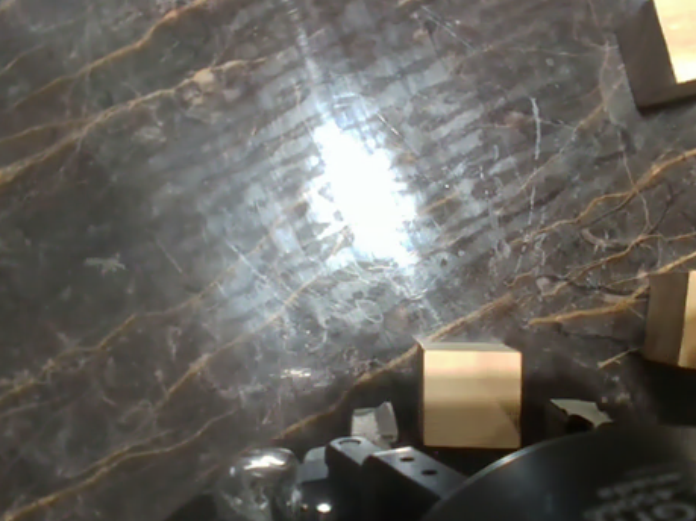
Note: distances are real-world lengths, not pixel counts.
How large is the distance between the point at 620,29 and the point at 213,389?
191 millimetres

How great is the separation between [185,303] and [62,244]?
0.158ft

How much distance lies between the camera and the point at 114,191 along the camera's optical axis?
245 mm

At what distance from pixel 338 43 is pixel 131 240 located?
0.102 metres

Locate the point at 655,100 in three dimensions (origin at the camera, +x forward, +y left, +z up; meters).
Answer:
(0.239, -0.107, 0.055)

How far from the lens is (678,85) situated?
0.720 ft

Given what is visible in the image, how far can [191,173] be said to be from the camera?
24.5 cm

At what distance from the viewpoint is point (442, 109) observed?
246mm

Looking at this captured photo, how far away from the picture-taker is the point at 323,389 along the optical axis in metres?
0.241

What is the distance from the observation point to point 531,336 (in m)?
0.241

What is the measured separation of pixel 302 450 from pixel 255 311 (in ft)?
0.169

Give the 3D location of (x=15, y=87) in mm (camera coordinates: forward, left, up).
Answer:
(247, 118, 62)

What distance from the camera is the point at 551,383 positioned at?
9.46 inches

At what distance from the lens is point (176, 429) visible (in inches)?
9.45

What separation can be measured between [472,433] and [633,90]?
0.134 metres

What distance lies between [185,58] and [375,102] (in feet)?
0.228

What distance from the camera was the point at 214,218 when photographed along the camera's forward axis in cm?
24.4

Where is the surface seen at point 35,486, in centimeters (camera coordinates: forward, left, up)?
(23.9, 10.8, -7.9)
